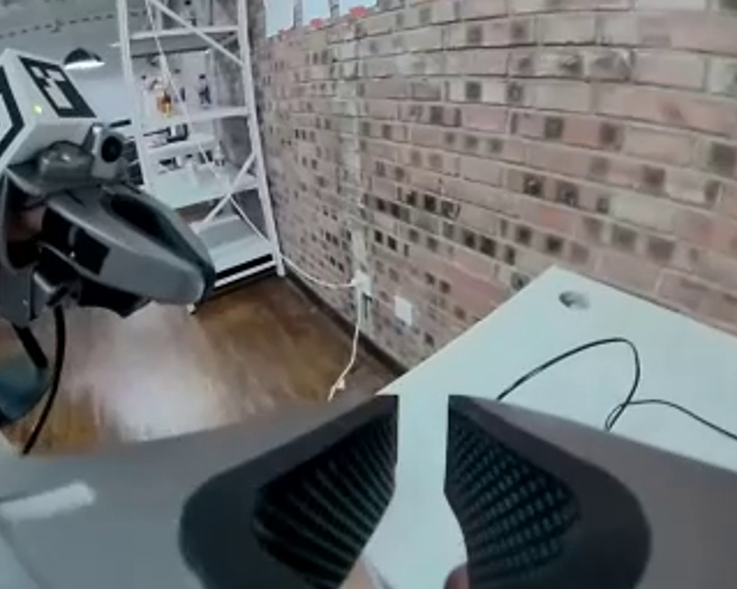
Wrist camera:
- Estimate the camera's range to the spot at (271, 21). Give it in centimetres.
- 124.5 cm
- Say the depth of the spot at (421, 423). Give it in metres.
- 0.414 m
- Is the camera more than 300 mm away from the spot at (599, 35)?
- yes
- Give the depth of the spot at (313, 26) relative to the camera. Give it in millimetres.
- 1010 mm
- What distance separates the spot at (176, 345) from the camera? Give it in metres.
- 1.734 m
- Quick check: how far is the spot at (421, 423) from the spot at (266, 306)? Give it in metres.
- 1.662 m
